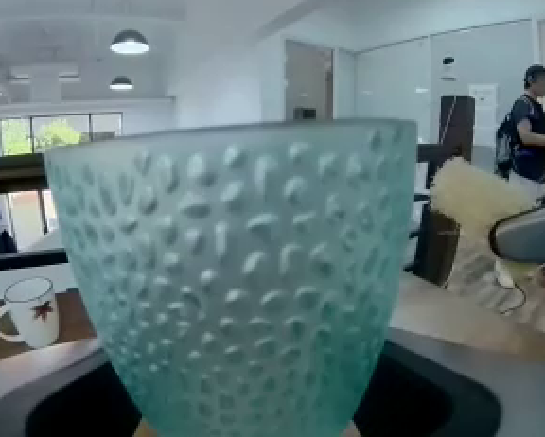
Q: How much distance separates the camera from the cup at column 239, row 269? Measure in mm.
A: 55 millimetres
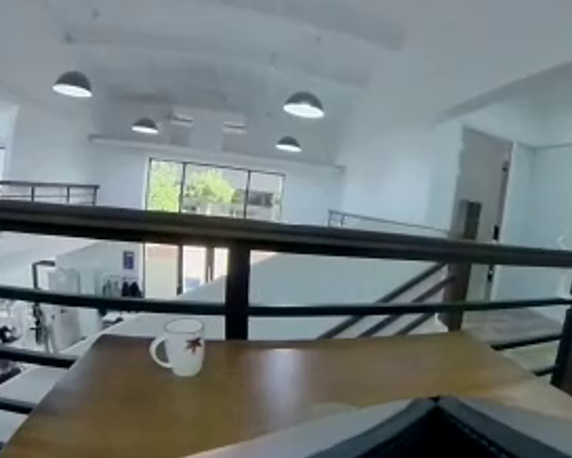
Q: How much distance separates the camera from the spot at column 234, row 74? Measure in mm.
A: 5216 millimetres
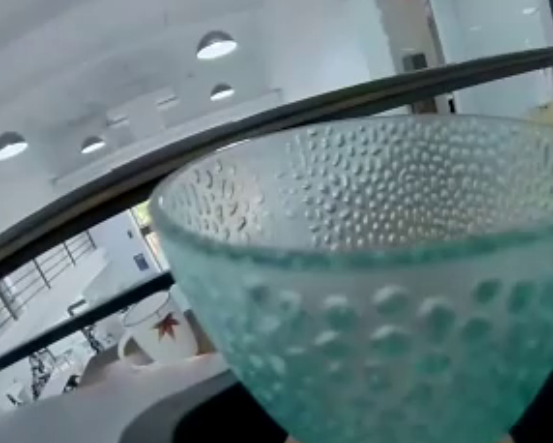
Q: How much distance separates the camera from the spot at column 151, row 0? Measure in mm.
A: 3508 millimetres
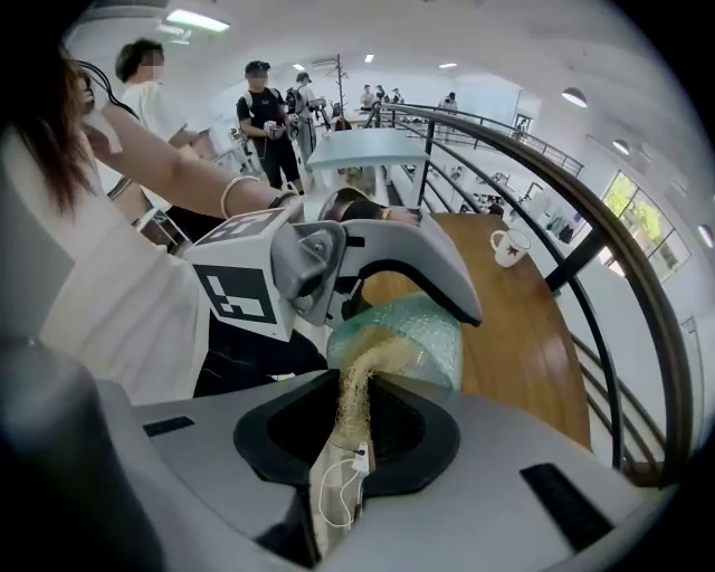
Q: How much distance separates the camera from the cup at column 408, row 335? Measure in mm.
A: 100 millimetres
